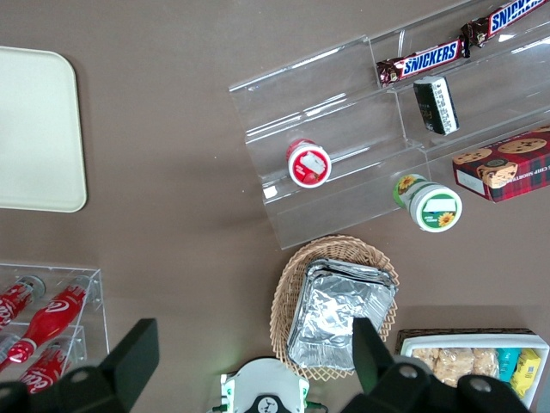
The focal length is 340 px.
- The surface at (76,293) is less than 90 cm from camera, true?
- Yes
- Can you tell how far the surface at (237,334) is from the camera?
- 68.9 cm
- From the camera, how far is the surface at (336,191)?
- 58.6 cm
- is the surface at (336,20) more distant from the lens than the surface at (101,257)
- No
